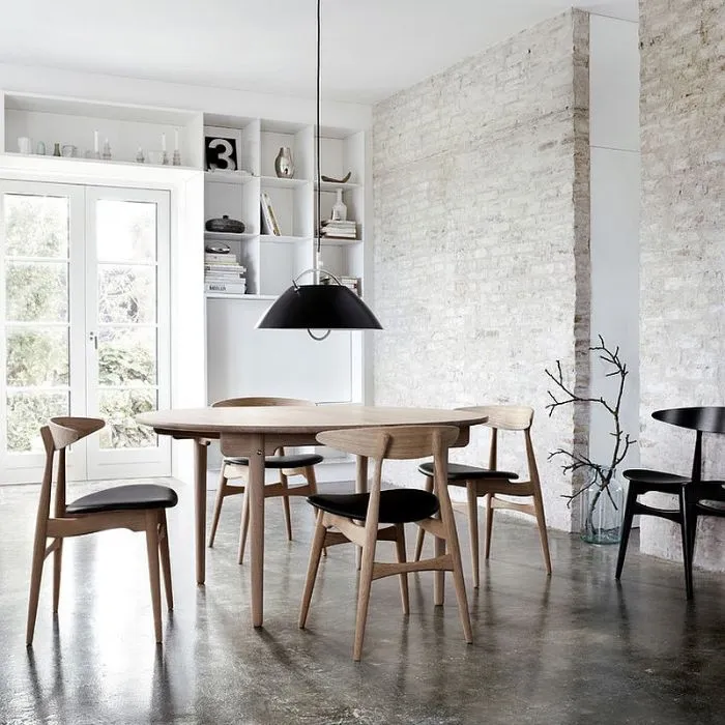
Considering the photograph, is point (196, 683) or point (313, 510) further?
point (313, 510)

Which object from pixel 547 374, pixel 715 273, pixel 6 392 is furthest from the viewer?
pixel 6 392

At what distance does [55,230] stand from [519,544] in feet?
14.5

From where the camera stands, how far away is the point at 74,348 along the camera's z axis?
7566 millimetres

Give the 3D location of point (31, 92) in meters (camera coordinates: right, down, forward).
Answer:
(-2.34, -1.91, 6.81)

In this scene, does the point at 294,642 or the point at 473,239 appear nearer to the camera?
the point at 294,642

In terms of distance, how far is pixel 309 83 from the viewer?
7324 millimetres

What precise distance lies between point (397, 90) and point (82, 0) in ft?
8.94

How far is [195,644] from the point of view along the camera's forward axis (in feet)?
11.6

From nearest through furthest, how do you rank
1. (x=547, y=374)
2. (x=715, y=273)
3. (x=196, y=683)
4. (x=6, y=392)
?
(x=196, y=683), (x=715, y=273), (x=547, y=374), (x=6, y=392)

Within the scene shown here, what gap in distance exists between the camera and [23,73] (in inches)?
268

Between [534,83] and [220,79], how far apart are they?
96.2 inches

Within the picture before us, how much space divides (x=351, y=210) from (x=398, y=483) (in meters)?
2.30

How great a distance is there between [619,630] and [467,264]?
3.43 metres

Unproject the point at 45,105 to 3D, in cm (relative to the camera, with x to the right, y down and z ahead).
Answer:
(-231, -187, 700)

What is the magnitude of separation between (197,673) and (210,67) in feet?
15.9

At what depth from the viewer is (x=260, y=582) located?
149 inches

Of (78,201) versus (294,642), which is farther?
(78,201)

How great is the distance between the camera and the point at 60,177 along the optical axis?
7465mm

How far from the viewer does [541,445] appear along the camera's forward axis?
6.03m

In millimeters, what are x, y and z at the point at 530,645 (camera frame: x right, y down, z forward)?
(621, 1044, 3545)

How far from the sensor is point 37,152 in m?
7.02

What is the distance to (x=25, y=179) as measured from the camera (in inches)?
291
